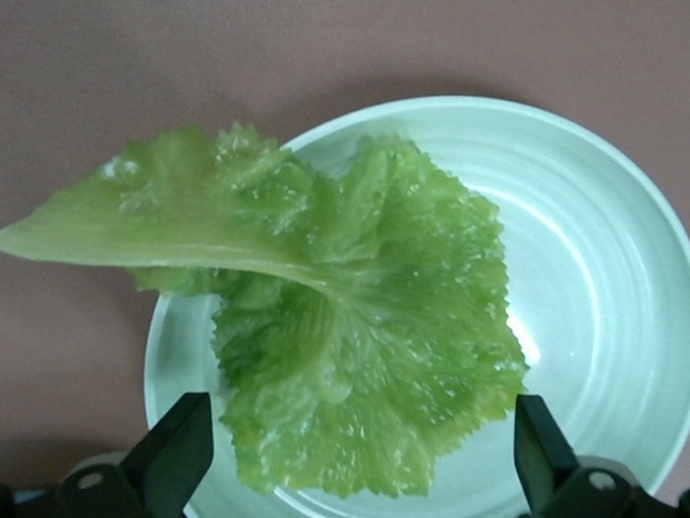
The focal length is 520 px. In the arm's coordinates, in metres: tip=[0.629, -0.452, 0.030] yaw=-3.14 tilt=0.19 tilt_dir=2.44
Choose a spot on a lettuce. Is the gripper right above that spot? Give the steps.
Lettuce: at (353, 330)
Where the gripper would land: (361, 409)
Error right in the image ≈ -0.002 m
Error up in the image ≈ 0.029 m
Image right, in the arm's axes = (cos(yaw), sin(yaw)) = (cos(-3.14), sin(-3.14)) = (-1.000, -0.002)
Image up, in the arm's axes = (-sin(yaw), cos(yaw)) = (0.002, -1.000)
Move = error right × image right + error up × image up = -0.002 × (-1.000, -0.002) + 0.029 × (0.002, -1.000) = (0.002, -0.029) m
New position = tip + move = (0.629, -0.452) + (0.002, -0.029) = (0.631, -0.481) m
Distance to move = √(0.002² + (-0.029)²) = 0.029 m
Lined up (within 0.02 m)? 0.029 ≥ 0.02, so no
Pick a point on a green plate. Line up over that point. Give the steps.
Green plate: at (617, 290)
Where the gripper would land: (361, 409)
Error right in the image ≈ 0.103 m
Error up in the image ≈ 0.028 m
Image right, in the arm's axes = (cos(yaw), sin(yaw)) = (cos(-3.14), sin(-3.14)) = (-1.000, -0.002)
Image up, in the arm's axes = (-sin(yaw), cos(yaw)) = (0.002, -1.000)
Move = error right × image right + error up × image up = 0.103 × (-1.000, -0.002) + 0.028 × (0.002, -1.000) = (-0.103, -0.028) m
New position = tip + move = (0.629, -0.452) + (-0.103, -0.028) = (0.526, -0.480) m
Distance to move = √((-0.103)² + (-0.028)²) = 0.107 m
Lined up before moving (within 0.02 m)? 0.107 ≥ 0.02, so no
